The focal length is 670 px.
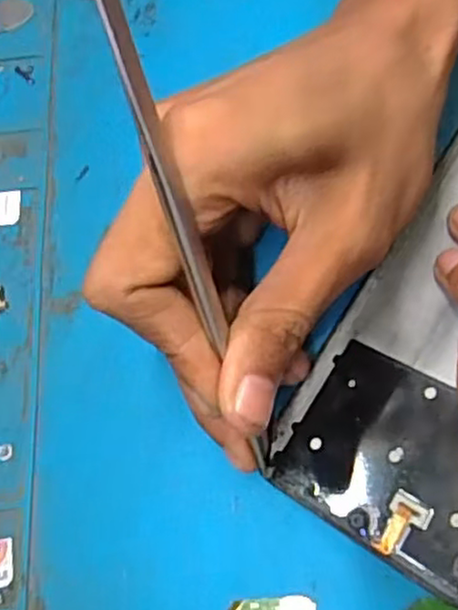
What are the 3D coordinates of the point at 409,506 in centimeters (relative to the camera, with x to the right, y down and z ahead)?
(4.7, 5.1, 17.2)

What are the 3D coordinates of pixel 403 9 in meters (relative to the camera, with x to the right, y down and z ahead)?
(0.050, -0.084, 0.180)

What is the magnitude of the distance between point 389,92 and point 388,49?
0.014m

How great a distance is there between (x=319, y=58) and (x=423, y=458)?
0.356ft

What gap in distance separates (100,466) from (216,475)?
0.112 ft

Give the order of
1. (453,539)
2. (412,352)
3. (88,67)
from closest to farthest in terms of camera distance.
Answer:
(453,539)
(412,352)
(88,67)

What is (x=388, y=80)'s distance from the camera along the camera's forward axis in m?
0.171

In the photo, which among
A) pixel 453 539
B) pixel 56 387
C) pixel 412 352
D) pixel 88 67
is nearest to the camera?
pixel 453 539

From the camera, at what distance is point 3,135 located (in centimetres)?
24.8

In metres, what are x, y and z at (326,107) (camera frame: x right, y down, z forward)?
(0.024, -0.049, 0.162)

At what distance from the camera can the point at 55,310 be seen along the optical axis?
22.4 centimetres

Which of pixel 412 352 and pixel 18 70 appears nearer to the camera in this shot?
pixel 412 352

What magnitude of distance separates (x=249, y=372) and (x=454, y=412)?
0.058 m

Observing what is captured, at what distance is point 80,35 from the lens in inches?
10.00

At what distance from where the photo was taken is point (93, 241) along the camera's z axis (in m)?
0.228

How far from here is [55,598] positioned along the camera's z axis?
0.655 feet

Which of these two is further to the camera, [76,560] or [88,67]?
[88,67]

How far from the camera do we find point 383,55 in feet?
0.568

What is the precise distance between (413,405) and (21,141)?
0.164 meters

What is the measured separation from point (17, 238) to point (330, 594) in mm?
149

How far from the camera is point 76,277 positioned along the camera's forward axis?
22.5 cm

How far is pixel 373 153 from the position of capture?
0.552 feet

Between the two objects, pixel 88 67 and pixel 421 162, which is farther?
pixel 88 67
